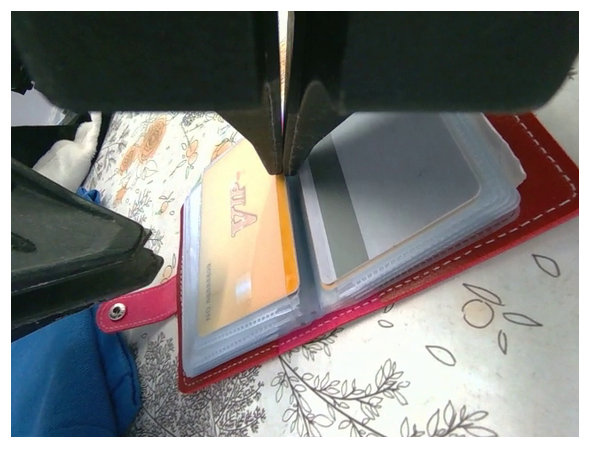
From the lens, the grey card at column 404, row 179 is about 0.111 meters away.
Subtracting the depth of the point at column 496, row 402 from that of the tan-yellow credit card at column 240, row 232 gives 0.066 meters.
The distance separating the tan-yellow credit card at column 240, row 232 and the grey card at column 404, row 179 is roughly 0.072 meters.
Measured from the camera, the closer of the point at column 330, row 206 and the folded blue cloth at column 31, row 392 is the point at column 330, row 206.
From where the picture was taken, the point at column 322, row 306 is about 0.124 meters away.
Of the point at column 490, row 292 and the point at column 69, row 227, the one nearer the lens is the point at column 490, row 292.
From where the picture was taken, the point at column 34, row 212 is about 0.128 meters away.
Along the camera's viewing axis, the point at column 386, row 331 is 0.112 meters out.
